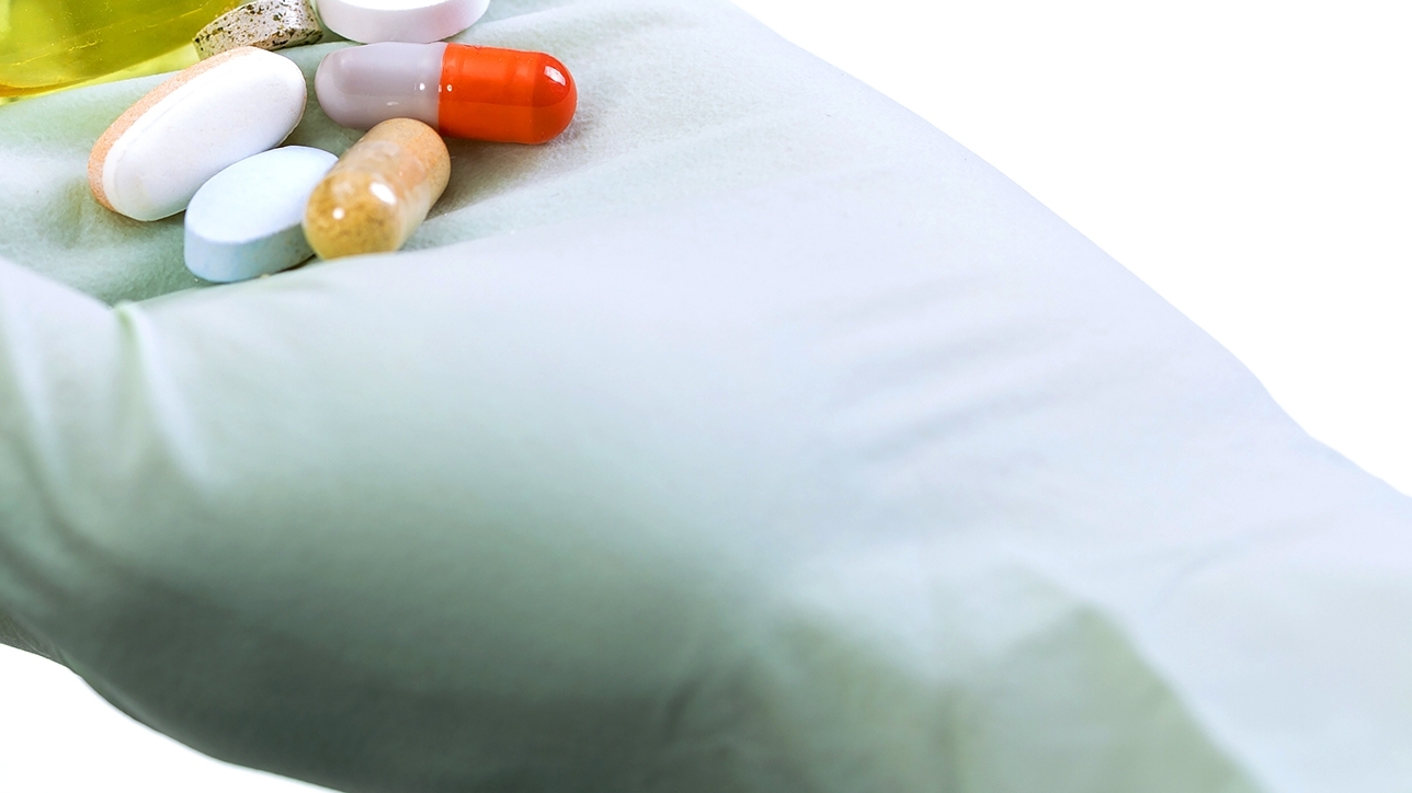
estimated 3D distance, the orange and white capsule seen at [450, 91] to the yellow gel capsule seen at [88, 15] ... 28 millimetres.
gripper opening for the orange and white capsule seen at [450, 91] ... 6 millimetres.
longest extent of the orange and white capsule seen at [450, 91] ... 19 millimetres.
